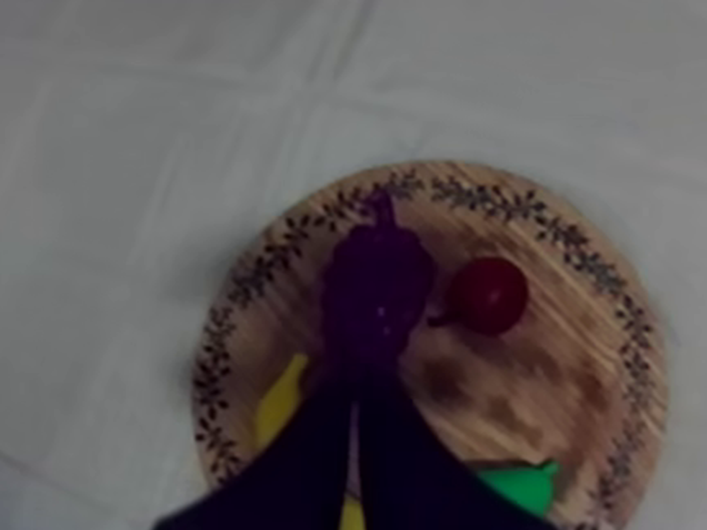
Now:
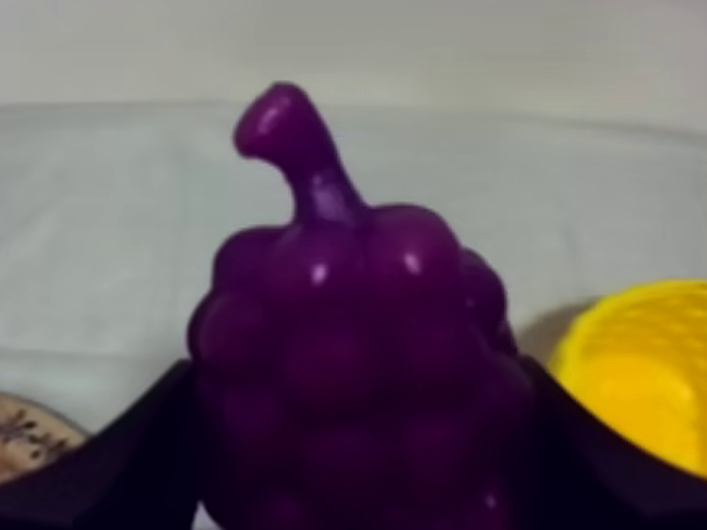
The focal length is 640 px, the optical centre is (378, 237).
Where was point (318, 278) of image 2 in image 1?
moved
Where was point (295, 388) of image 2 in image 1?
moved
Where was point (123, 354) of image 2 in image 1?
[628, 158]
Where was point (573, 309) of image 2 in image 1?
out of view
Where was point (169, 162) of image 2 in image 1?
[663, 4]
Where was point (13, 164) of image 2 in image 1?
out of view
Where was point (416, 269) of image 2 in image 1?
moved
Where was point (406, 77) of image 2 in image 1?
out of view
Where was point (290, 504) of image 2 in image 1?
moved
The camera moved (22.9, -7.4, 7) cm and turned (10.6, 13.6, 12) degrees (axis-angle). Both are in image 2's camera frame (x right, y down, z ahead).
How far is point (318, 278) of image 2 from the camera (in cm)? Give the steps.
Same point in image 1: it moved, so can't triangulate
Depth ≈ 9.8 cm
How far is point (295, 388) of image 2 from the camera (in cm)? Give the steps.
Same point in image 1: it moved, so can't triangulate
Depth ≈ 9.6 cm
